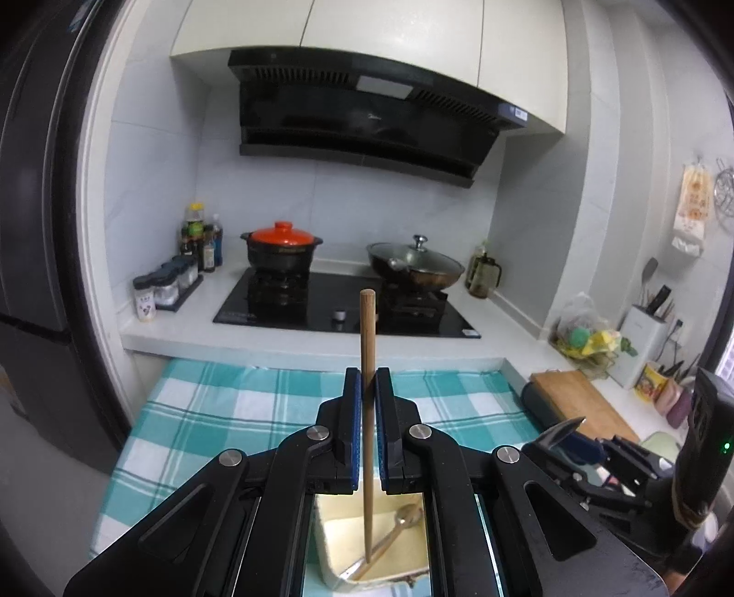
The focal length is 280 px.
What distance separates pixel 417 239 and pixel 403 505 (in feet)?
2.381

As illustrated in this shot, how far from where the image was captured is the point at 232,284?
85.0cm

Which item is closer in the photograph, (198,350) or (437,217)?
(198,350)

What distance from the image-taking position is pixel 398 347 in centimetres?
68.0

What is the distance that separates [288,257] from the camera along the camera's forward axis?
0.751 meters

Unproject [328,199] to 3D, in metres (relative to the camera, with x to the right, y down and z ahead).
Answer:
(-0.137, -0.395, 1.012)

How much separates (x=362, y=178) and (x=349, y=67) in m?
0.484

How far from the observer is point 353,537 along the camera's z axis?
292mm

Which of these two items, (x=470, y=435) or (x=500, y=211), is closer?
(x=470, y=435)

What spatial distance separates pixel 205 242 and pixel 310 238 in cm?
41.4

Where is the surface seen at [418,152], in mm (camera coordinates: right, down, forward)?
(189, -536, 888)

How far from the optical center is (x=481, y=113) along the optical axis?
0.674m

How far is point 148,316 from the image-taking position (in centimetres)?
56.0

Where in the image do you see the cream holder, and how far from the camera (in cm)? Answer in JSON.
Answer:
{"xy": [348, 528], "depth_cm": 30.4}

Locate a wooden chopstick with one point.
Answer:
(367, 368)

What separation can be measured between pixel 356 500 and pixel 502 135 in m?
1.337

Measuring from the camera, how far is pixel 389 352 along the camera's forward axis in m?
0.655

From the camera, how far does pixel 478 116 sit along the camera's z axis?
0.708m

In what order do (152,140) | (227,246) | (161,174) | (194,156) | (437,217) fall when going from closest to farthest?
(152,140) < (161,174) < (194,156) < (227,246) < (437,217)
